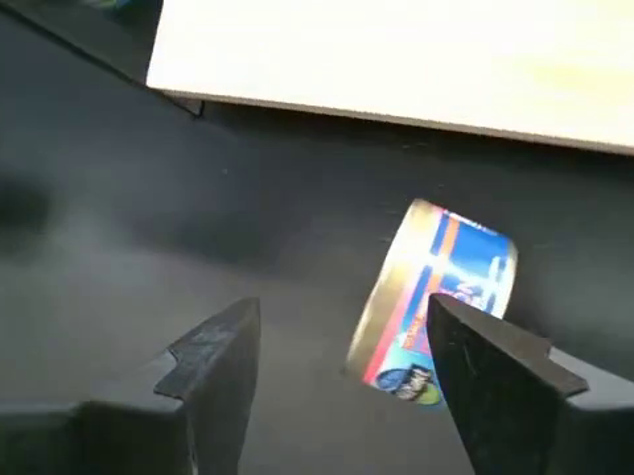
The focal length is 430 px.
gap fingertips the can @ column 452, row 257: 62 millimetres.
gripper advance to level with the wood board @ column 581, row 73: 92 millimetres.
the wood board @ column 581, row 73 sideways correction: Right by 101 millimetres.
